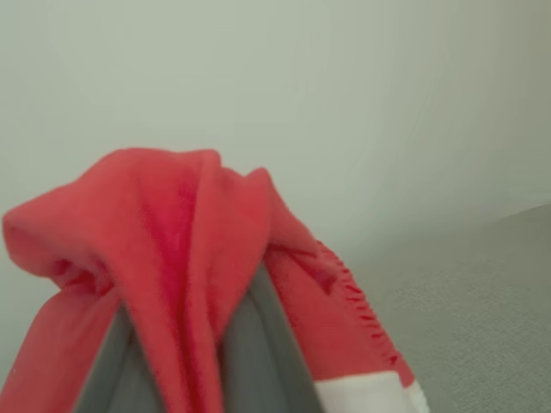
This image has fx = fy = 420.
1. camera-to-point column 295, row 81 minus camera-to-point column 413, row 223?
Roughly -21.8 cm.
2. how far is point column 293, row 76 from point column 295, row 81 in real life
About 0.8 cm apart.
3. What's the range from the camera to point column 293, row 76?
I'd estimate 72.9 cm.
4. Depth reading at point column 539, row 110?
The camera is 99.1 cm from point column 539, row 110.
